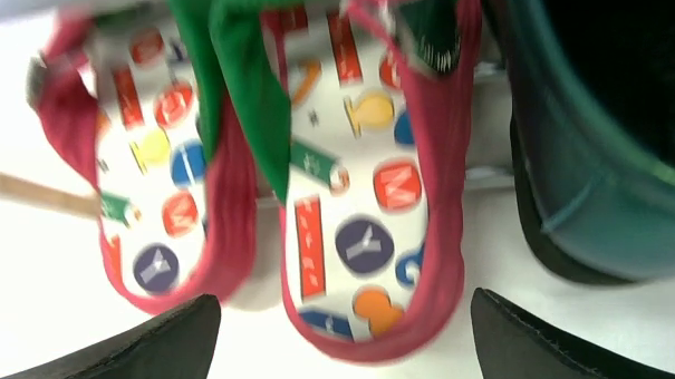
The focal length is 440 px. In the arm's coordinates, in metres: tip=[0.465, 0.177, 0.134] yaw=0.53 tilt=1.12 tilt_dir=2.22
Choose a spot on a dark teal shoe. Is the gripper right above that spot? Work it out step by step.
Dark teal shoe: pixel (633, 205)
Going straight down, the gripper lands at: (368, 310)
Offset right in the picture ≈ 0.087 m
Offset up in the picture ≈ 0.021 m
Picture right, in the arm's axes = (cos(yaw), sin(yaw)) = (cos(0.53), sin(0.53)) = (0.863, 0.506)
Picture up, in the arm's axes = (-sin(yaw), cos(yaw)) = (-0.506, 0.863)
Move = offset right × picture right + offset up × picture up = 0.087 × (0.863, 0.506) + 0.021 × (-0.506, 0.863) = (0.064, 0.062) m
Goal = tip + move = (0.465, 0.177) + (0.064, 0.062) = (0.529, 0.239) m
Length of the move = √(0.064² + 0.062²) = 0.089 m
Lined up (within 0.02 m)? 0.089 ≥ 0.02, so no
